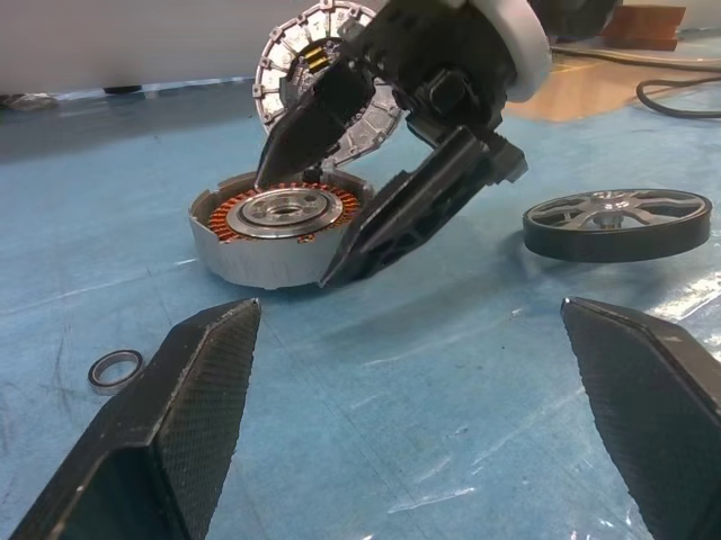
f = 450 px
Q: Tell me how much more distant point (177, 160) is than point (188, 277). I need it in centimeters. Just the number.
A: 15
Q: Is point (573, 443) located more distant from the camera compared to point (653, 88)? Reply YES or NO.
A: NO
Q: Farther one, point (328, 386) or point (321, 41)?
A: point (321, 41)
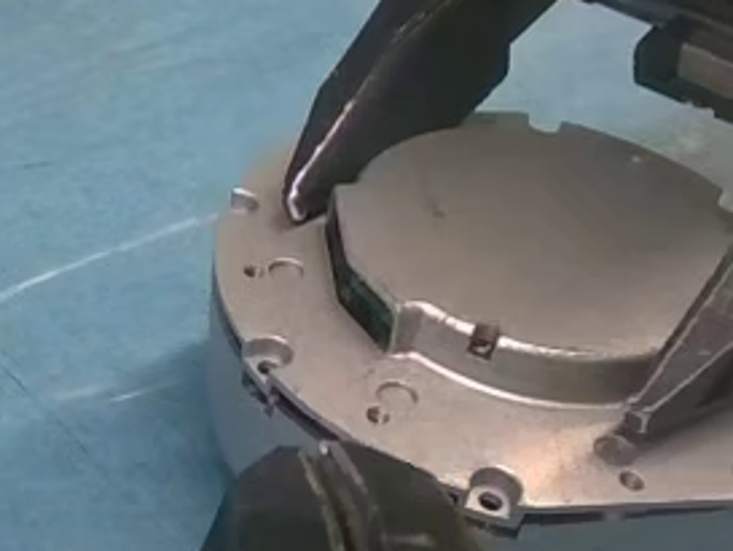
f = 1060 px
Q: Is point (36, 186) located more distant from the camera compared to point (387, 159)? Reply YES or NO.
A: YES
Q: Farther one, point (498, 460) or point (390, 167)?
A: point (390, 167)
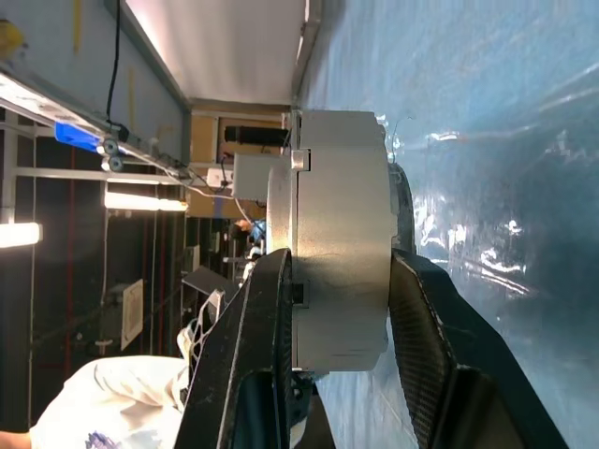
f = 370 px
Q: Is point (357, 128) located more distant from the camera compared to point (425, 211)? Reply YES or NO.
A: NO
Q: Farther one, point (449, 41) or point (313, 48)?
A: point (313, 48)
